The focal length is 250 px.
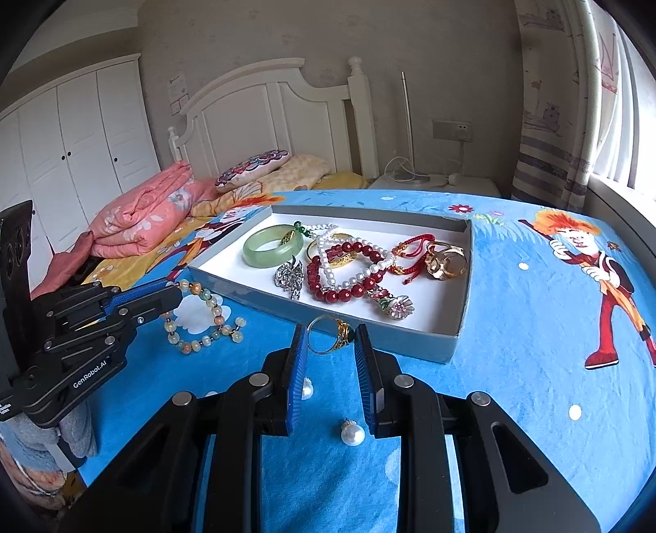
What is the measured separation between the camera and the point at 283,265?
0.262 metres

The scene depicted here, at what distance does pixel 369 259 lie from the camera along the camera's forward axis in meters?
0.268

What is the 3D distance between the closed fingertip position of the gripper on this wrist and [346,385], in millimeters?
52

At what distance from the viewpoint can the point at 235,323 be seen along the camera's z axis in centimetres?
22.0

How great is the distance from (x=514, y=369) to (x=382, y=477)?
116mm

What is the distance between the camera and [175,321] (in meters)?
0.240

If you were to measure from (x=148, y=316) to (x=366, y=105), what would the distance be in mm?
1096

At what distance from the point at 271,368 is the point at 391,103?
1.140m

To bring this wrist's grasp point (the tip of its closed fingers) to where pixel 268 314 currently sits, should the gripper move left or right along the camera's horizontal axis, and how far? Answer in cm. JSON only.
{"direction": "left", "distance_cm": 5.8}

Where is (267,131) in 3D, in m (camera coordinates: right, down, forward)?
(-0.334, -0.740, 1.172)

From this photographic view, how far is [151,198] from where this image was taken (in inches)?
34.88

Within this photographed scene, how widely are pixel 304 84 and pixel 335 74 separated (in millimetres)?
153

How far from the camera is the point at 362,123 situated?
0.959 meters

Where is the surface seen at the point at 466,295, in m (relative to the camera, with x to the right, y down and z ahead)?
(0.097, 0.017, 0.161)

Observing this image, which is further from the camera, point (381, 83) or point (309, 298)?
point (381, 83)

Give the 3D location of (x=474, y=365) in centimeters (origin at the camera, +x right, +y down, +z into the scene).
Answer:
(10.3, 6.7, 14.9)

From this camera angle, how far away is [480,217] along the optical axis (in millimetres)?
314

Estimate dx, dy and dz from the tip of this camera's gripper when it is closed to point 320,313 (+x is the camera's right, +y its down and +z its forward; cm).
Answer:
(-0.8, -0.5, 5.5)

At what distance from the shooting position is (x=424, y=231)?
28.1 centimetres

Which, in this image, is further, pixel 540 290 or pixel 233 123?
pixel 233 123

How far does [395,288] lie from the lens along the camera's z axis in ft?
0.741

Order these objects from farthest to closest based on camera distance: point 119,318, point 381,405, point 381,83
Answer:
point 381,83
point 119,318
point 381,405

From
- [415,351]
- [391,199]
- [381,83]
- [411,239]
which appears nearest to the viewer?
[415,351]

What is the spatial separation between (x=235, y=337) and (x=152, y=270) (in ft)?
0.890

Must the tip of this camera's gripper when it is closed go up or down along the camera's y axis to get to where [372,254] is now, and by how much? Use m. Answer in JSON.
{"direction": "up", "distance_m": 0.053}

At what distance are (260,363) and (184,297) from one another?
15.7cm

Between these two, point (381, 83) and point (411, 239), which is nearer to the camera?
point (411, 239)
